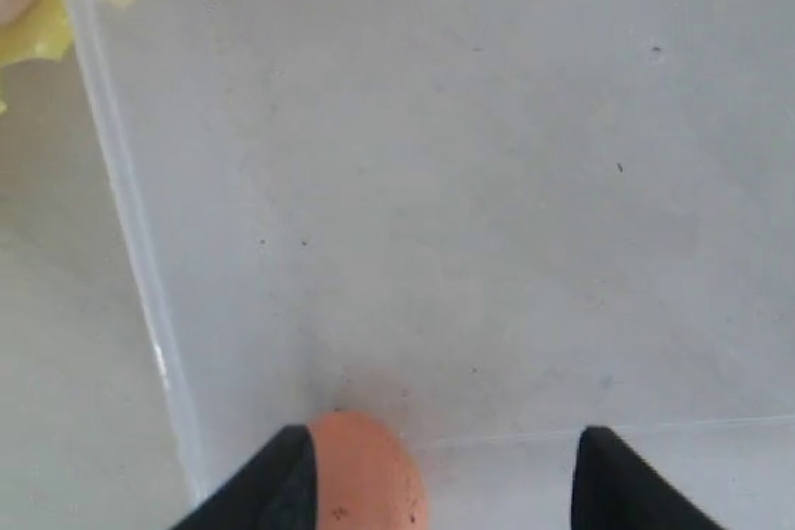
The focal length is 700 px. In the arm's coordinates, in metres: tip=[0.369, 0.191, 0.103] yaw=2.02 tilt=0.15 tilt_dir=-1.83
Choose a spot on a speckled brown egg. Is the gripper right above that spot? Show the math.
Speckled brown egg: pixel (371, 506)
Going straight down, the gripper lands at: (481, 308)
Error right in the picture ≈ -0.026 m
Error up in the picture ≈ -0.046 m
Picture right, in the arm's axes = (cos(yaw), sin(yaw)) = (cos(2.02), sin(2.02)) = (-0.434, 0.901)
Picture up, in the arm's axes = (-sin(yaw), cos(yaw)) = (-0.901, -0.434)
Move = error right · picture right + error up · picture up = -0.026 · (-0.434, 0.901) + (-0.046) · (-0.901, -0.434) = (0.053, -0.003) m
Goal = tip + move = (0.369, 0.191) + (0.053, -0.003) = (0.422, 0.188) m
Length of the move = √(0.053² + (-0.003)²) = 0.053 m
Lined up (within 0.02 m)? 0.053 ≥ 0.02, so no
